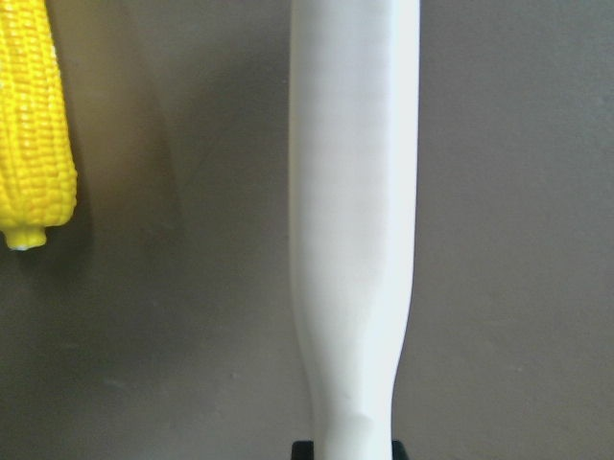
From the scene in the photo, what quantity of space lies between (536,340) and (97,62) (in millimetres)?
259

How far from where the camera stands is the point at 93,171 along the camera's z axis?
0.778 feet

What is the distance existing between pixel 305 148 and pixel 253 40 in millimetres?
134

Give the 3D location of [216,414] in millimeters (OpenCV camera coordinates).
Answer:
(-50, 101, 240)

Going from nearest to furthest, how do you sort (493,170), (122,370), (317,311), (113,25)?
(317,311) < (493,170) < (113,25) < (122,370)

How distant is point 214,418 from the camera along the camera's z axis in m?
0.240

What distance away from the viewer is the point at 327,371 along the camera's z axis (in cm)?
9.9

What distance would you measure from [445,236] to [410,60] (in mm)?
122

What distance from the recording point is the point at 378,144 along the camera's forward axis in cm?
10.0

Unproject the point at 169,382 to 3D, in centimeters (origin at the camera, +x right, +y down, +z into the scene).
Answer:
(-7.6, 8.5, 24.4)

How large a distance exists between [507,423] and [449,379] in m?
0.035

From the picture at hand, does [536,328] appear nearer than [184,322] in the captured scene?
Yes

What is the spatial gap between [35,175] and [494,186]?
210mm

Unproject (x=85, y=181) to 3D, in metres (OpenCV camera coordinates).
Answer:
(-0.120, -0.025, 0.239)

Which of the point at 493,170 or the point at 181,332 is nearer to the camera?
the point at 493,170

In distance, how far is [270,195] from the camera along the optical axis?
0.222 metres

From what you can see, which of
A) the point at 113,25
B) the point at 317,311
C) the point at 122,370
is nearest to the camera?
the point at 317,311

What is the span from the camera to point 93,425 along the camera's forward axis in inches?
10.02

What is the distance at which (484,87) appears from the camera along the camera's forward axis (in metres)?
0.199

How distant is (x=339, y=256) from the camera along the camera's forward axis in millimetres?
98

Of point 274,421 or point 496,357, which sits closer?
point 496,357

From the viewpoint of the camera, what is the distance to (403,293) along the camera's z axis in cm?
10.4

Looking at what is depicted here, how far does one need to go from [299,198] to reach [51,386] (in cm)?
23.5
